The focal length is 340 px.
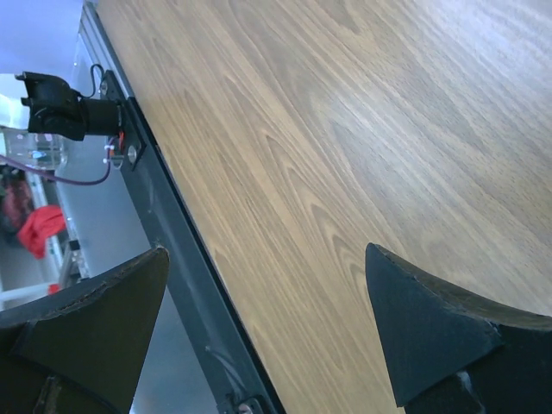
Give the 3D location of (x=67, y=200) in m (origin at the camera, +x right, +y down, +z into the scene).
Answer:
(-0.579, -0.025, 0.931)

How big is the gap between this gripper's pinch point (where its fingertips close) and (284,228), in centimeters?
19.9

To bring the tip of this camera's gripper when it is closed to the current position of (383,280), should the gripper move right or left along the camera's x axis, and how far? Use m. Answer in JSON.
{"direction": "right", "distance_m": 0.044}

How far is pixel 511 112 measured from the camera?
200 millimetres

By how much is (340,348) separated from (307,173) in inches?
6.48

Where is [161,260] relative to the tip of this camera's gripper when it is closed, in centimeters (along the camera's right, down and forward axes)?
(-4.3, 0.2, -0.7)

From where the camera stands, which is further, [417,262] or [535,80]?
[417,262]

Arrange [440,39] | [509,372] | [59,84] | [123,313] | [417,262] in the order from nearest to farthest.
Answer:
[509,372], [123,313], [440,39], [417,262], [59,84]

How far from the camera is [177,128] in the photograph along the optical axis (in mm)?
479

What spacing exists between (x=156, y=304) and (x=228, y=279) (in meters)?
0.298

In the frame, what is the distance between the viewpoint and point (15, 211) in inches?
80.03

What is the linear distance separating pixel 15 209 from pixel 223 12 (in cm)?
226.9

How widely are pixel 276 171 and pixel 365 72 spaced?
12.7 centimetres

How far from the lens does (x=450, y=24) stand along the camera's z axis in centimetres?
21.8

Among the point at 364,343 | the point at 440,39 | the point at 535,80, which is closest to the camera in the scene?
the point at 535,80

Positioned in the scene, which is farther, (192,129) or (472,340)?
(192,129)

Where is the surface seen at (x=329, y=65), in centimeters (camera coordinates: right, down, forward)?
(4.3, -12.2, 28.8)

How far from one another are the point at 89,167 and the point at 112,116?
9.96 inches

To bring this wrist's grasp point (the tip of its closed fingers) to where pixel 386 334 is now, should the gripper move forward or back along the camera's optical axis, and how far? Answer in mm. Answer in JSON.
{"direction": "back", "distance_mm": 27}

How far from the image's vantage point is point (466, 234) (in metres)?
0.226

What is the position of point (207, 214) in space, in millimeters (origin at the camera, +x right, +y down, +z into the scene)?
(-92, 6, 446)

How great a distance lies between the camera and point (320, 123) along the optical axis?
0.988 ft

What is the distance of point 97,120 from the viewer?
558mm

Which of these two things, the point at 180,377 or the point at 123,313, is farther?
the point at 180,377

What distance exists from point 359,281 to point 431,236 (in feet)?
0.248

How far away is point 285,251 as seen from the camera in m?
0.350

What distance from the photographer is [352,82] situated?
0.274 metres
